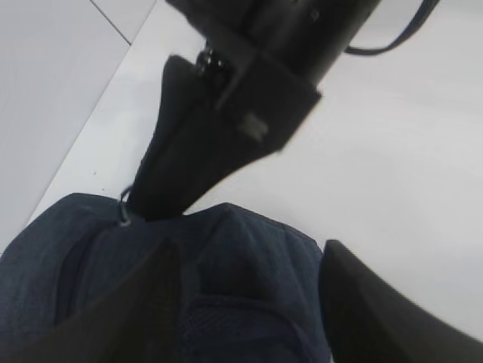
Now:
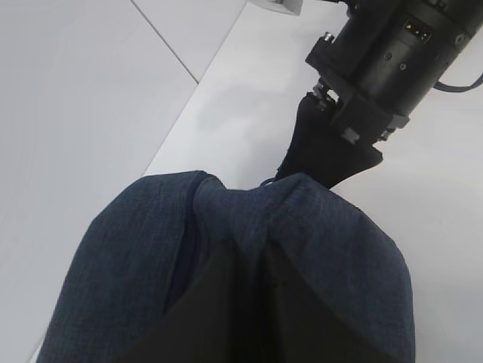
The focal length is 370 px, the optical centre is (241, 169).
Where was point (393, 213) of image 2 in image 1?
[315, 174]
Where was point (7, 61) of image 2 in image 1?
out of view
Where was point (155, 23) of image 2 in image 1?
out of view
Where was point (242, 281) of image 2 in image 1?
on the gripper
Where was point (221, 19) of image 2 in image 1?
out of view
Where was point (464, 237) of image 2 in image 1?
[372, 194]
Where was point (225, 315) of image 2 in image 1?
on the gripper
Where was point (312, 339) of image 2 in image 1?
on the gripper
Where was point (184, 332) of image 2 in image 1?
on the gripper
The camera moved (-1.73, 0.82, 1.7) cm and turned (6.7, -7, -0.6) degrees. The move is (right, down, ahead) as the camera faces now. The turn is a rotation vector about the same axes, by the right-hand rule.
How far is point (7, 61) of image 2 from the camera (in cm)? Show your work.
Same point in image 1: out of view, so can't triangulate
Depth by eye ≈ 32.5 cm
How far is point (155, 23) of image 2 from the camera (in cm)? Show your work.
Same point in image 1: out of view, so can't triangulate
Depth by eye ≈ 43.8 cm
